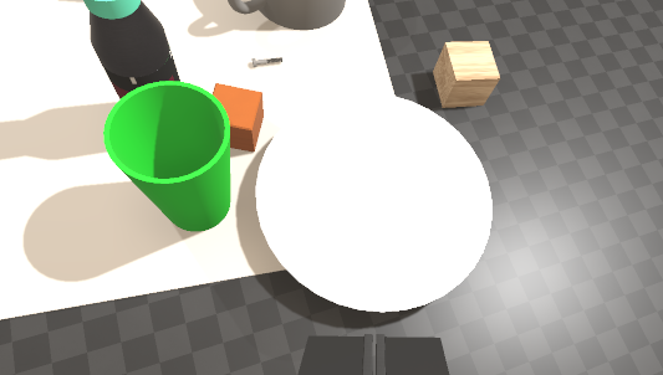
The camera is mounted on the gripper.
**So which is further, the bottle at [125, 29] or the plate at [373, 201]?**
plate

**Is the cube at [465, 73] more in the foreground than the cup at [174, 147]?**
No

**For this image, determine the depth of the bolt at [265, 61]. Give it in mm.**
447

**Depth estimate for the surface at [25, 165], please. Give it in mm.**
393

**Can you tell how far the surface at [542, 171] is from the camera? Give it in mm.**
431

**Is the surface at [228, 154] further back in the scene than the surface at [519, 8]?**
No

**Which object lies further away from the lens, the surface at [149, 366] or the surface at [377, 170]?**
surface at [377, 170]

